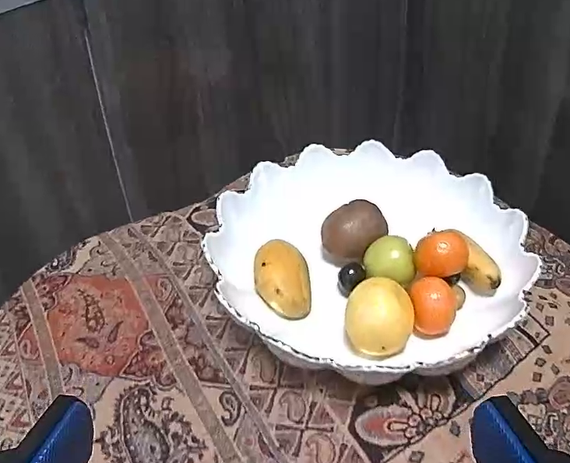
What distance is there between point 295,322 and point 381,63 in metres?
0.450

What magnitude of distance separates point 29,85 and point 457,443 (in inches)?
20.01

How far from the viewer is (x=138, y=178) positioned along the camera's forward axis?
0.561 m

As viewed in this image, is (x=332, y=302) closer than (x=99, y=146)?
Yes

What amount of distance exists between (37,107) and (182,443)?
0.366 metres

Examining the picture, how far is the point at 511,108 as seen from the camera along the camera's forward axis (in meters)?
0.548

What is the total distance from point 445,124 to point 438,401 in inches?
17.83

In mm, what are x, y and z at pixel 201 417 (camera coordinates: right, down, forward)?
(-62, 137, 332)

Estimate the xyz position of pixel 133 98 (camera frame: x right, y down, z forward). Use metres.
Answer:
(-0.169, -0.151, 0.505)

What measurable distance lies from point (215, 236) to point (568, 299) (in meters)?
0.339

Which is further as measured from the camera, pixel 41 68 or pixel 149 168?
pixel 149 168

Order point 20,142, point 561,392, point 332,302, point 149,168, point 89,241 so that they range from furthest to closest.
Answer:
point 149,168, point 89,241, point 20,142, point 332,302, point 561,392

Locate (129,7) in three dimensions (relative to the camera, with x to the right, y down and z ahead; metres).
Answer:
(-0.161, -0.238, 0.446)

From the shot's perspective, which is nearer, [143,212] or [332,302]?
[332,302]

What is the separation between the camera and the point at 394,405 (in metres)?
0.330

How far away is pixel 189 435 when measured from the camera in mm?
319

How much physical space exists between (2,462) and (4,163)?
470mm

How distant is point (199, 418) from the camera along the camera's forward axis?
0.332 m

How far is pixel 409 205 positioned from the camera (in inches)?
19.12

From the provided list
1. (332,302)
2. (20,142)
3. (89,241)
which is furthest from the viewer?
(89,241)

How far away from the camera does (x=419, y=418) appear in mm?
320

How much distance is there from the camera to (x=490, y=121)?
58.6 cm

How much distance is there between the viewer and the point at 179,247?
1.607 feet
